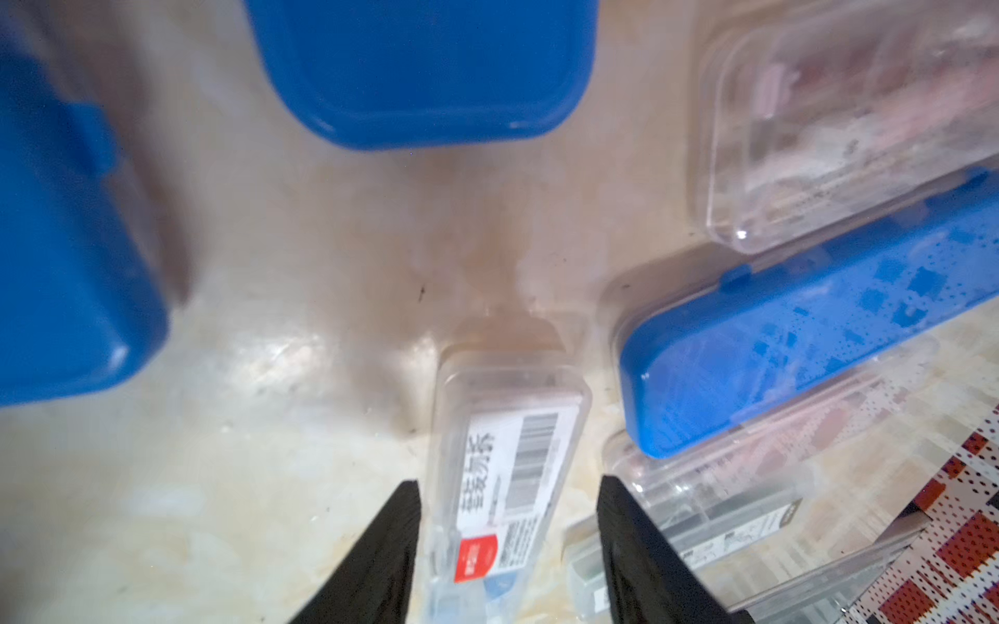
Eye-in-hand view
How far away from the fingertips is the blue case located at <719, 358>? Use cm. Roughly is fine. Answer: 7 centimeters
